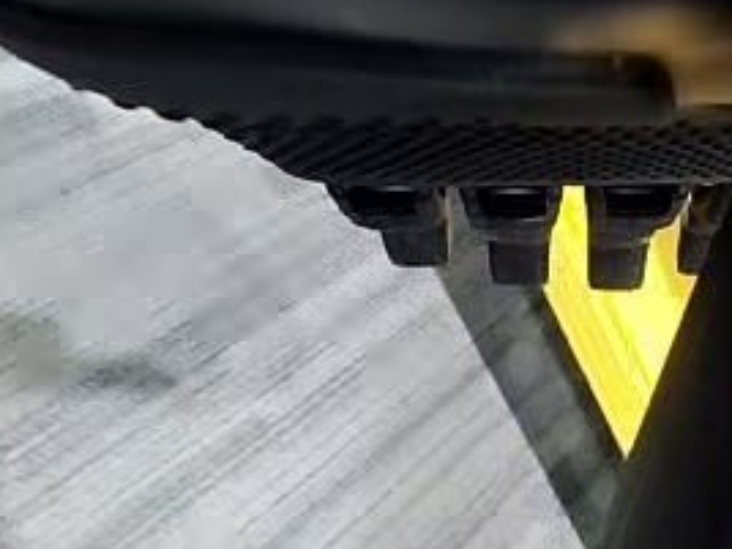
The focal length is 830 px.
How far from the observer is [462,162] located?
3.89 inches

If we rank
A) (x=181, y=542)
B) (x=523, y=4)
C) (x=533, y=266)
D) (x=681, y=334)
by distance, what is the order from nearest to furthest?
(x=523, y=4), (x=681, y=334), (x=533, y=266), (x=181, y=542)

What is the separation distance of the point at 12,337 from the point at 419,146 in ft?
1.987

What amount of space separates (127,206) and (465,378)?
34.3 centimetres

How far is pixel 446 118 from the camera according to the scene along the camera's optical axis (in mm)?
69

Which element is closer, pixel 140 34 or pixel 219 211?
pixel 140 34

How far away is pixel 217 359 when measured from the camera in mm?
714

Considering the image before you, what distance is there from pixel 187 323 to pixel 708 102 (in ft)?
2.178

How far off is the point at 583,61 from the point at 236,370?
2.227 feet

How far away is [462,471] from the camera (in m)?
0.828

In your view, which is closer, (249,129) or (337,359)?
(249,129)

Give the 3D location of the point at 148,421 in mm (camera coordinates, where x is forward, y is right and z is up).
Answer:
(685, -157, -113)

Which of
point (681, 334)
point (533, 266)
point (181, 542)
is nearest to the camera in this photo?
point (681, 334)

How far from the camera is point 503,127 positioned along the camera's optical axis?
8.8 centimetres

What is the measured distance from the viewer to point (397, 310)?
806mm

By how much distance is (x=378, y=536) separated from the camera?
0.770m

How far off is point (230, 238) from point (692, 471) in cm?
67.1

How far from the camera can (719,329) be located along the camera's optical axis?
7.2cm

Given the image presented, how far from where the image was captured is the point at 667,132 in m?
0.084

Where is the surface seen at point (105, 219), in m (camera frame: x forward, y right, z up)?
(0.685, -0.183, 0.038)

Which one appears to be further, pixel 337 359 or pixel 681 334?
pixel 337 359

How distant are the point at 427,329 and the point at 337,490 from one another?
175 mm

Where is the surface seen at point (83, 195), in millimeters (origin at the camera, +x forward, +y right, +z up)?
(681, -195, 56)
